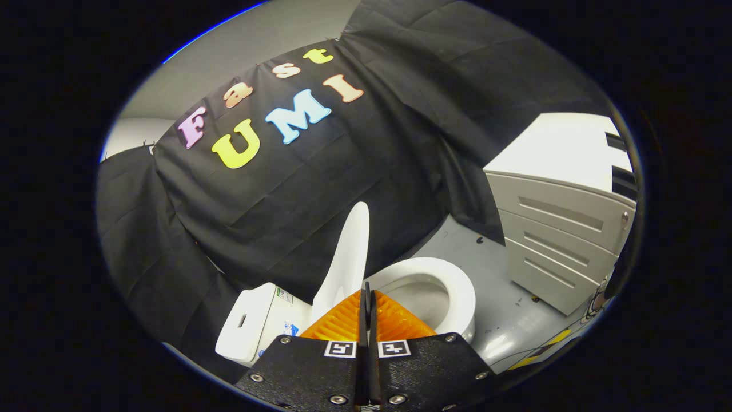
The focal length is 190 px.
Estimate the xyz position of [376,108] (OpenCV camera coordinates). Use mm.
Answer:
(24, -809, 1074)

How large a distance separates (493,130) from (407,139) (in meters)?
0.591

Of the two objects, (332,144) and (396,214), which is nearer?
(332,144)

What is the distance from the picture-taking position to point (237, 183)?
2.982 feet

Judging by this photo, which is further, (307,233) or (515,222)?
(307,233)

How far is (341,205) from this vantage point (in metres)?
1.110

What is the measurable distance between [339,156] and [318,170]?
0.163m

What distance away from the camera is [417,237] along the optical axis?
4.221ft

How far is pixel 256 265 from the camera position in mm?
974

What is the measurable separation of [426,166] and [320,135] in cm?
73.8

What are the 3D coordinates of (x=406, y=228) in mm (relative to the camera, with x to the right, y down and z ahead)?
(233, 111, 1248)

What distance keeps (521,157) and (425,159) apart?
933 millimetres

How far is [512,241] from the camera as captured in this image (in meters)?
0.450

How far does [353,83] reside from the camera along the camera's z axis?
3.268 ft

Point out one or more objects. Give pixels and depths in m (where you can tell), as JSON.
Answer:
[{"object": "booth", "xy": [343, 189], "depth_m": 1.103}, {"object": "grey floor", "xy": [457, 240], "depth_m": 1.063}, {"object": "toilet lid", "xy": [350, 257]}, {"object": "cistern", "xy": [251, 323], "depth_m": 0.314}, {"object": "pale drawer cabinet", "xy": [560, 229]}]

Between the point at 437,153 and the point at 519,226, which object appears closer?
the point at 519,226

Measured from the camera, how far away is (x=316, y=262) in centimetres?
111.3

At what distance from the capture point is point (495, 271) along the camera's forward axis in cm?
72.3
